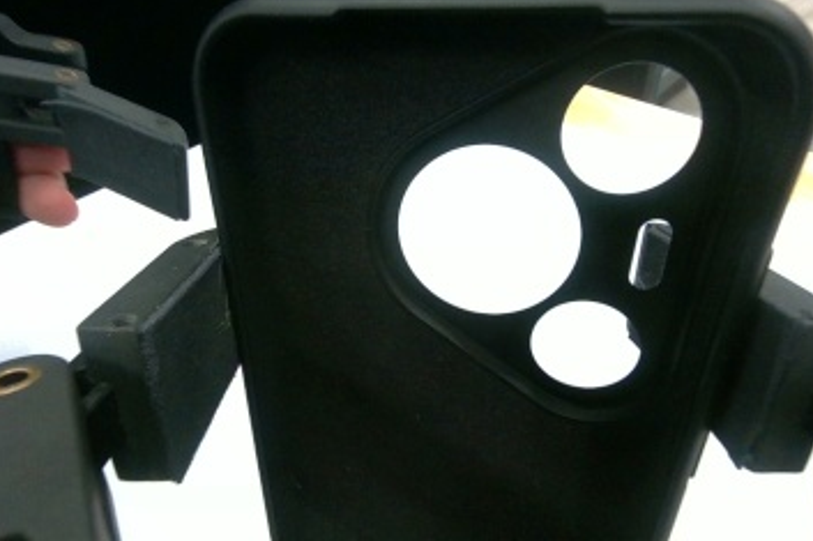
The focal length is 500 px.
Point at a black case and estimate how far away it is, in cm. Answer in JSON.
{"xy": [427, 443], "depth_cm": 8.3}
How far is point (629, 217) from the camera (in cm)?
6.7
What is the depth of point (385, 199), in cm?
7.1
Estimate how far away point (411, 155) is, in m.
0.07
